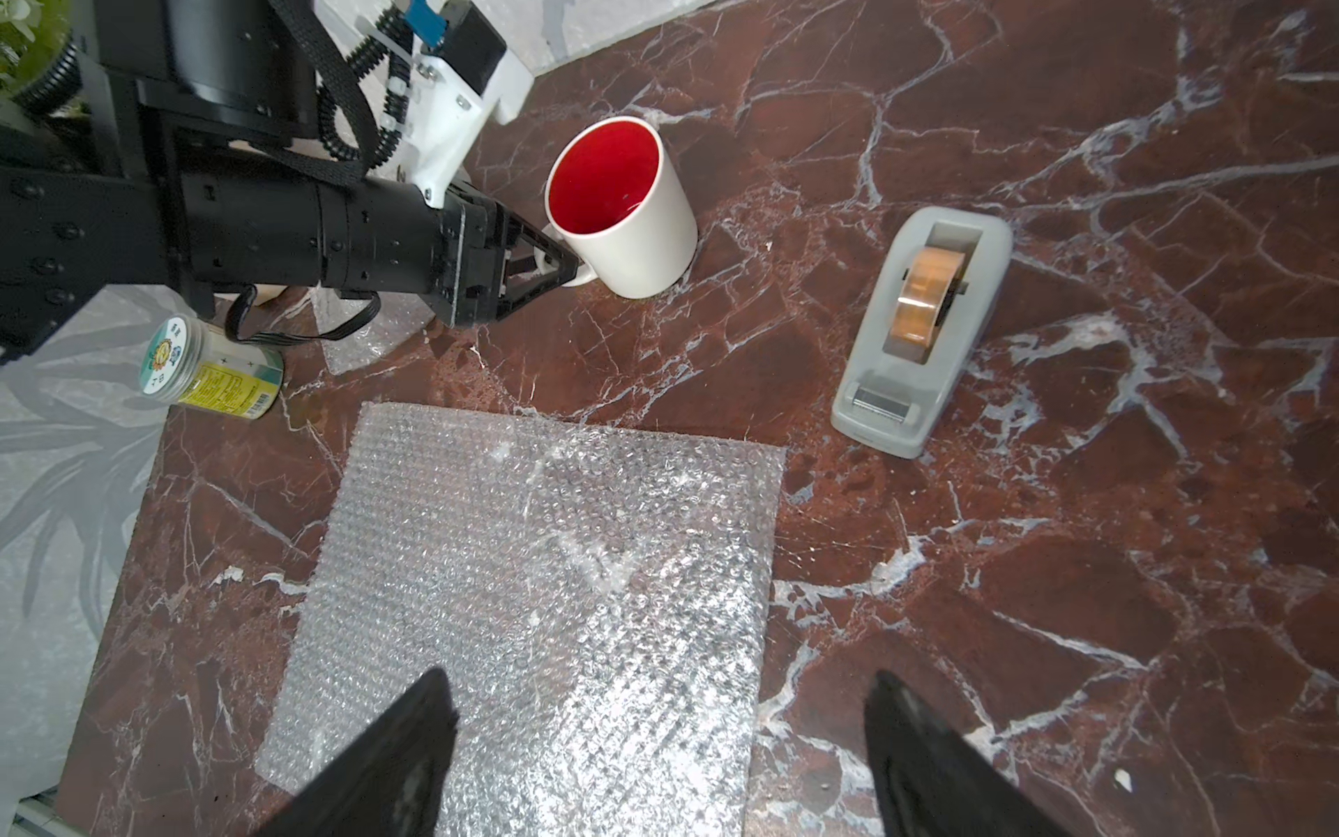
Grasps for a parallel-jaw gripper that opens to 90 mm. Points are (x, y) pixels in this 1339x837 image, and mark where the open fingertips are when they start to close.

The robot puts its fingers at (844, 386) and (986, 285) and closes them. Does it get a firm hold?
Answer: No

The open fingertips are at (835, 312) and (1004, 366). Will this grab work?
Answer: Yes

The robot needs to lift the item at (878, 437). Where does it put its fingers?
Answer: [[849, 281], [1011, 350]]

